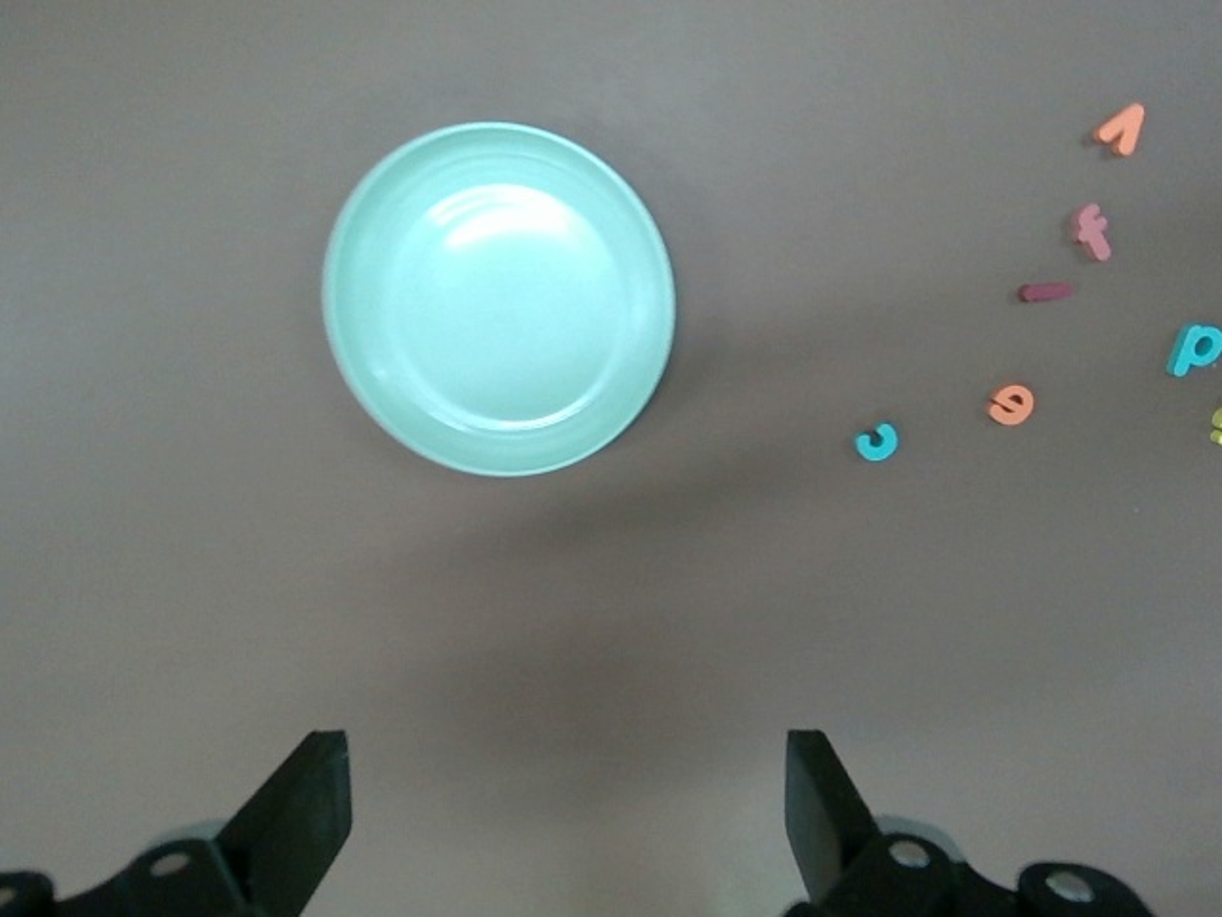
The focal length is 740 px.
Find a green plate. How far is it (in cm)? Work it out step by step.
Position in the image: (499, 287)
Edges: (323, 298), (673, 298)
Span in pixels = 673 − 323 = 350 px
Real span ≈ 19.7 cm
Depth = focal length × real span / span in pixels = 740 × 19.7 / 350 = 41.7 cm
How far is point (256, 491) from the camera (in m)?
0.476
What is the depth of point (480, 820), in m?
0.556
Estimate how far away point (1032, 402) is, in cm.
45.6
